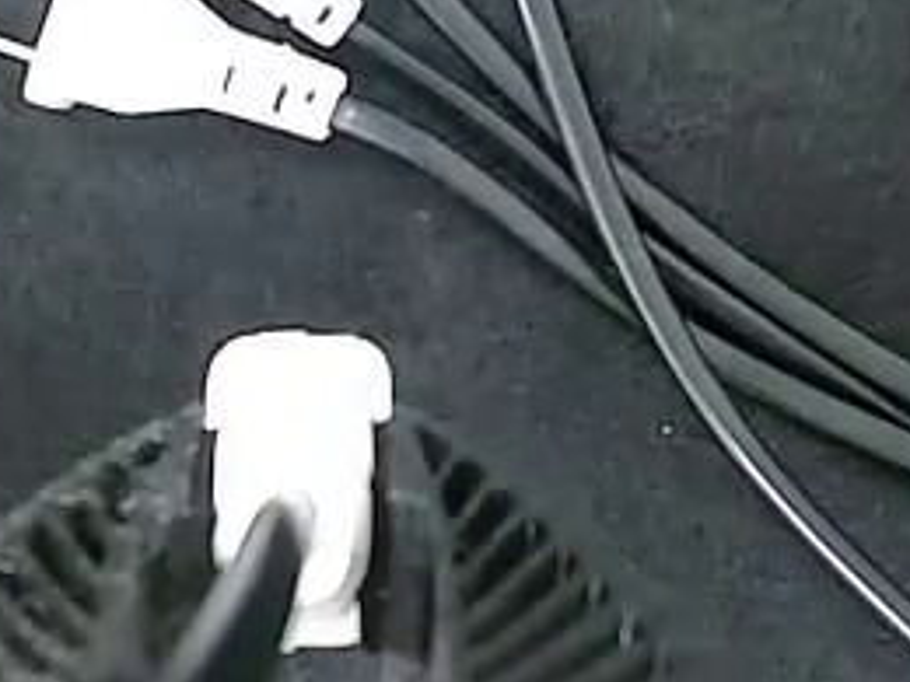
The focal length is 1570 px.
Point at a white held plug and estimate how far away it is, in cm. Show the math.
Position in the image: (299, 417)
Endpoints: (210, 483), (371, 495)
Size in pixels = √((371 - 210)² + (495 - 483)²) = 161 px
Actual size ≈ 1.3 cm
Depth = focal length · actual size / size in pixels = 1570 · 1.3 / 161 = 12.7 cm
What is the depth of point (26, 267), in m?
0.208
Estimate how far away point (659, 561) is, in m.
0.205
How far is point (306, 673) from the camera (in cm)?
20.7
